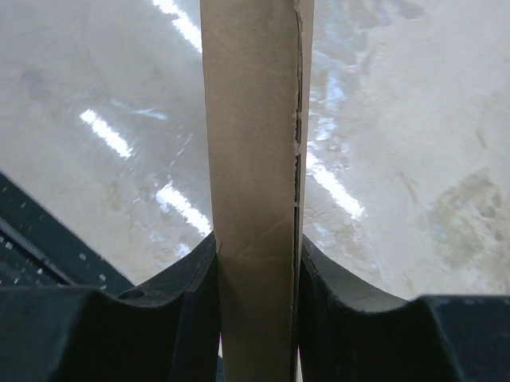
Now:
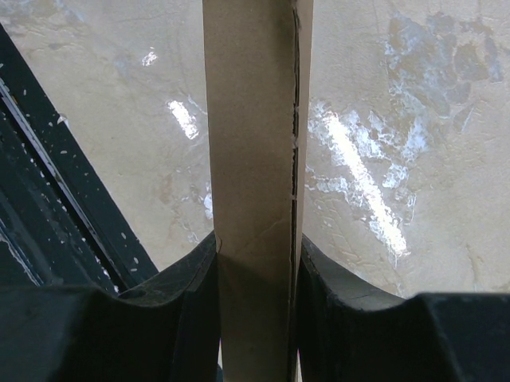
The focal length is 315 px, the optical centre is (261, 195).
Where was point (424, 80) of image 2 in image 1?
[327, 37]
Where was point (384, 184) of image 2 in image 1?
[318, 138]
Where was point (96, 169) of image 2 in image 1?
[32, 195]
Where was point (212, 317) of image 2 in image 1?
on the gripper
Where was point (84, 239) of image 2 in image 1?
[40, 272]
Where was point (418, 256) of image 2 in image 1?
[364, 194]
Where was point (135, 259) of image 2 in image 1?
[102, 276]
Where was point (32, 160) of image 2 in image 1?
out of view
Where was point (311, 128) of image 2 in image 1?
hidden
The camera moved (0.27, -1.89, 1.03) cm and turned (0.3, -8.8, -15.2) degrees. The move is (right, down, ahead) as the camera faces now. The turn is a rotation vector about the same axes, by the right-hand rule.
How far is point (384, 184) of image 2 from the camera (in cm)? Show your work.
Match in image 1: (318, 138)
Lens distortion: small
With the camera's turn undone = (318, 138) rotated by (-0.3, 8.8, 15.2) degrees = (383, 161)
Disparity in y = 161 - 184 = -23 px
Pixels from centre = 161 - 195 = -34 px
Depth = (focal length × move down - pixels from centre × move ahead) / disparity = (315 × (-1.89) - (-34) × 1.03) / (-23) = (-595.35 - (-35.02)) / (-23) = -560.33 / (-23) = 24.4 cm
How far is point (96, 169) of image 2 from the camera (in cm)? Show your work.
Match in image 1: (32, 195)
Lens distortion: small
With the camera's turn undone = (32, 195) rotated by (-0.3, 8.8, 15.2) degrees = (105, 148)
Disparity in y = 148 - 169 = -21 px
Pixels from centre = 148 - 195 = -47 px
Depth = (focal length × move down - pixels from centre × move ahead) / disparity = (315 × (-1.89) - (-47) × 1.03) / (-21) = (-595.35 - (-48.41)) / (-21) = -546.94 / (-21) = 26.0 cm
